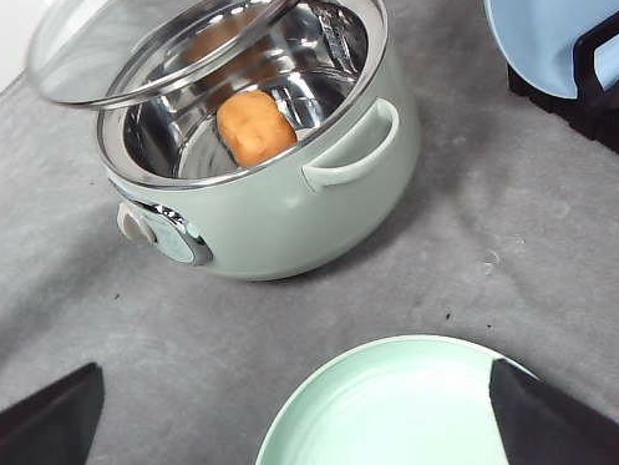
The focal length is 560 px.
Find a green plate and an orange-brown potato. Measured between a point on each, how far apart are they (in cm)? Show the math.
Green plate: at (381, 451), depth ≈ 35.2 cm
Orange-brown potato: at (252, 124), depth ≈ 44.3 cm
Offset across the image ≈ 24.0 cm
Depth offset = 44.3 − 35.2 = 9.1 cm
Straight-line distance = √(offset across the image² + depth offset²) = √(24.0² + 9.1²) = 25.7 cm
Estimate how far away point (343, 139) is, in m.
0.363
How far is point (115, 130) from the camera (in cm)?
45.0
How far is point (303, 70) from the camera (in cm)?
50.1
